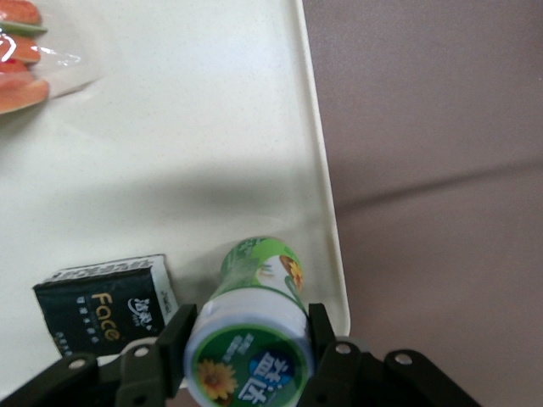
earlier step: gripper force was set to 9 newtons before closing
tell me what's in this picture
a black gripper is at a white and green bottle over a pale tray, with a small dark packet beside it and some orange pieces in clear plastic in the corner.
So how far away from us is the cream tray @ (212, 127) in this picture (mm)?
Looks like 192 mm.
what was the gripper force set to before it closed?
it was set to 9 newtons.
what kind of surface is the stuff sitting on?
it's on a pale tray that rests on a plain brownish surface.
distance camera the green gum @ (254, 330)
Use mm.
Around 124 mm.
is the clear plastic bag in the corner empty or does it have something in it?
it has something in it
